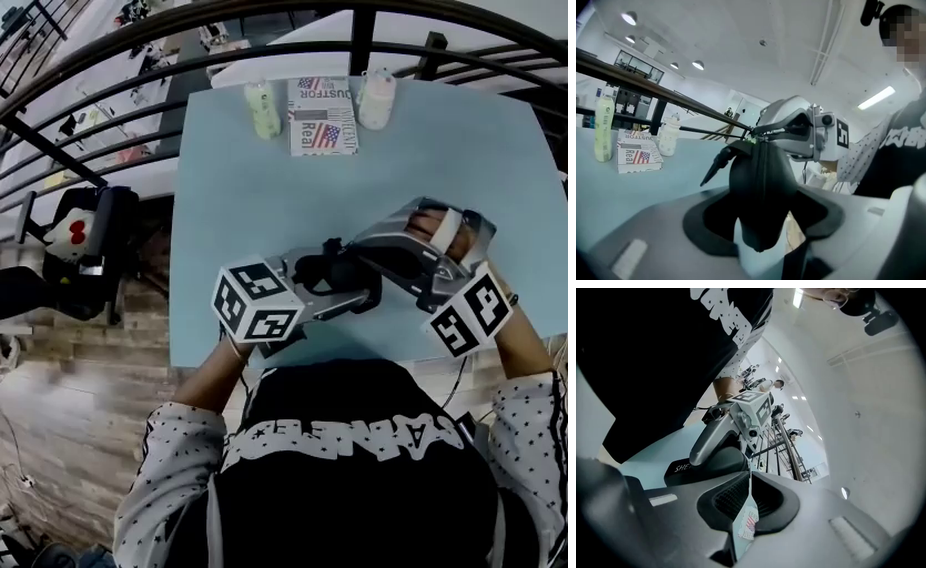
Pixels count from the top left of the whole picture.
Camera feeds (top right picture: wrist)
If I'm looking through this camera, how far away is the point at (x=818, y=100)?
281 centimetres
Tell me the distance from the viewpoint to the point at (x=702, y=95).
484 centimetres
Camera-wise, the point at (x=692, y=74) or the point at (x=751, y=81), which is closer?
the point at (x=751, y=81)
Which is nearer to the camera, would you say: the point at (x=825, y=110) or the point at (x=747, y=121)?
the point at (x=825, y=110)
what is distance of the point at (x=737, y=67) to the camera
381 centimetres
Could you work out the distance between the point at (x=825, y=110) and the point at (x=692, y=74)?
713 centimetres
